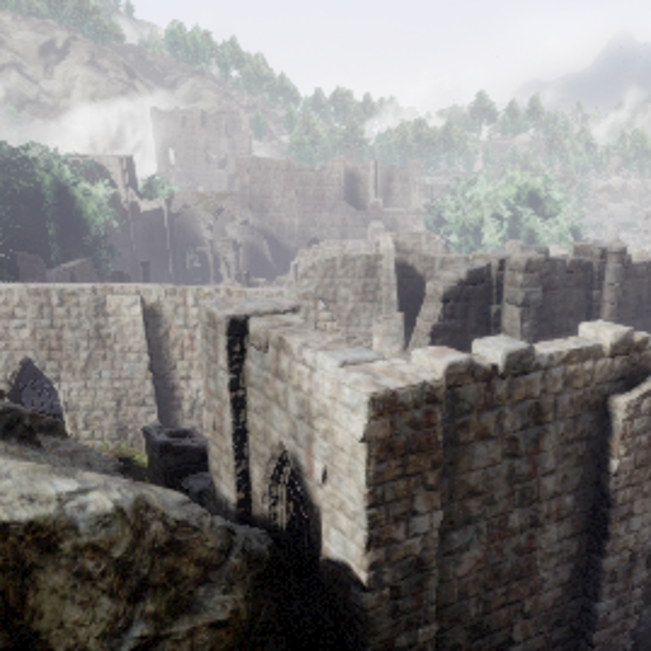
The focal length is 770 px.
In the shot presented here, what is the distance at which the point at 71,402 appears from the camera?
1314 inches

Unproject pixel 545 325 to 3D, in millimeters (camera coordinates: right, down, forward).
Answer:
(7085, 28, 24630)

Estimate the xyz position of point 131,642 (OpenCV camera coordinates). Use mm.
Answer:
(-2116, 3482, 8407)

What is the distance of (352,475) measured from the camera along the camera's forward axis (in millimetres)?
10640

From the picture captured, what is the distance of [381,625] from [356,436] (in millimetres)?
3077

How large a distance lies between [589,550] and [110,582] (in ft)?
29.0

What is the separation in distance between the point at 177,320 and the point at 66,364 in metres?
4.79

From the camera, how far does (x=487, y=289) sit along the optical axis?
23.2 m

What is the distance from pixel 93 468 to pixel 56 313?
65.3 feet

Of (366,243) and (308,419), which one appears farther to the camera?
(366,243)

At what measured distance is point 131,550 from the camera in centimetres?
880

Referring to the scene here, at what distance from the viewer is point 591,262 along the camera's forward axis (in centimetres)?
2508

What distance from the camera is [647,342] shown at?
13.0m

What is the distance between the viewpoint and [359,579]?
10.8 meters

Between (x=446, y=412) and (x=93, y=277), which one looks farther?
(x=93, y=277)

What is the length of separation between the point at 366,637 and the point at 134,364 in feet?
75.9

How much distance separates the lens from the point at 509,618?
504 inches

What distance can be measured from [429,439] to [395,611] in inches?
108

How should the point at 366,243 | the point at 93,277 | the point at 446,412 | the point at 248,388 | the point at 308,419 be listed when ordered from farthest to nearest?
the point at 366,243
the point at 93,277
the point at 248,388
the point at 308,419
the point at 446,412

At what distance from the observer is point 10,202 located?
55555mm

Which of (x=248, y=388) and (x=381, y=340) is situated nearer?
(x=248, y=388)

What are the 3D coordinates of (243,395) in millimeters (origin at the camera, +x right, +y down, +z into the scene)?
(-1433, 1357, 14519)

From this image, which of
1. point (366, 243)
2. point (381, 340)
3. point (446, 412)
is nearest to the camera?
point (446, 412)
